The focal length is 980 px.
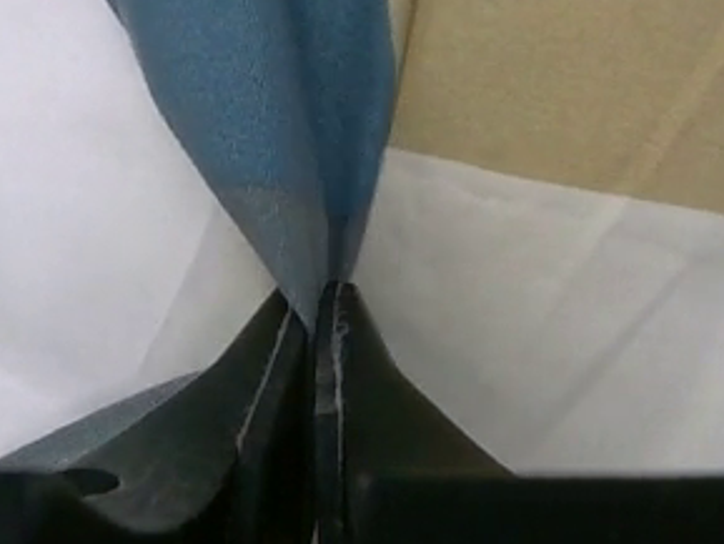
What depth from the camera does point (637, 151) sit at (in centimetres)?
18.4

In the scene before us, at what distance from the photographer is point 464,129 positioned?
0.19m

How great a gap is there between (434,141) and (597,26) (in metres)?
0.04

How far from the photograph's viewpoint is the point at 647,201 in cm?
18.3

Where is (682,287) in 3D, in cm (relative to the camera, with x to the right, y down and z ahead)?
(5.9, 0.3, 18.1)

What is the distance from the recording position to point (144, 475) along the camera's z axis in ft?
0.26

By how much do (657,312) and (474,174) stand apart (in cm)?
4.3

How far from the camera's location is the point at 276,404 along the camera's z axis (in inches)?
3.90

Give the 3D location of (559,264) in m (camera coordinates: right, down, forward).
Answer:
(0.037, -0.002, 0.185)

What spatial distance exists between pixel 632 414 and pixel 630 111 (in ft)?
0.19

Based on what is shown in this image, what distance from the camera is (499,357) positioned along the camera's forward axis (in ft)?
0.61

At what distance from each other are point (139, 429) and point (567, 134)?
12.1 centimetres

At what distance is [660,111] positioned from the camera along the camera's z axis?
0.604 ft

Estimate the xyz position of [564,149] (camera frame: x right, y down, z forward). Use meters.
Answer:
(0.039, -0.024, 0.187)

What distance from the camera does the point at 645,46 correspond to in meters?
0.18

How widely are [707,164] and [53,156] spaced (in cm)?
13.3

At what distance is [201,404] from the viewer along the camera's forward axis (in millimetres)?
95
